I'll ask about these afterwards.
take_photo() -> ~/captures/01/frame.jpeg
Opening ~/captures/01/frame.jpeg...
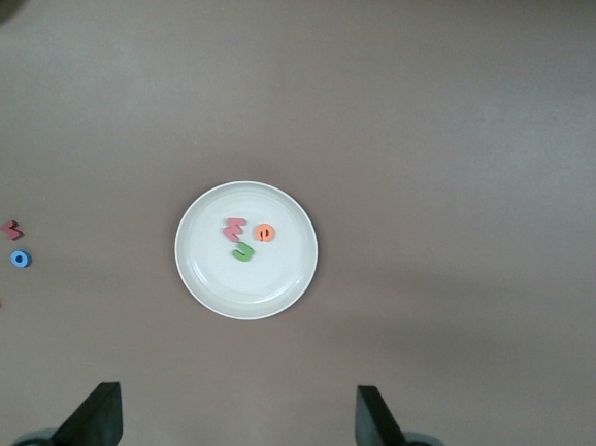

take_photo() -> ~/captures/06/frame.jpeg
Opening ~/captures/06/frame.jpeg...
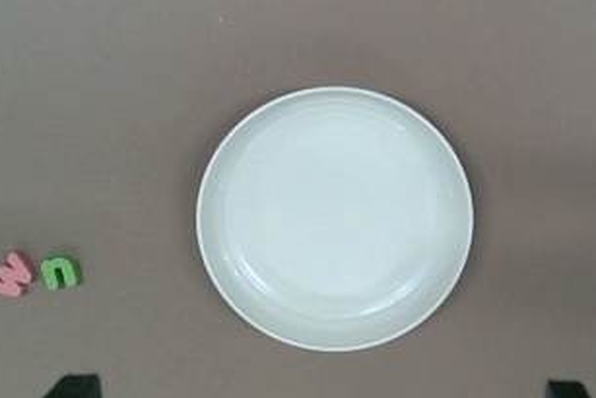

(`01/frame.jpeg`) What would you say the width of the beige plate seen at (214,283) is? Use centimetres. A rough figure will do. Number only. 20
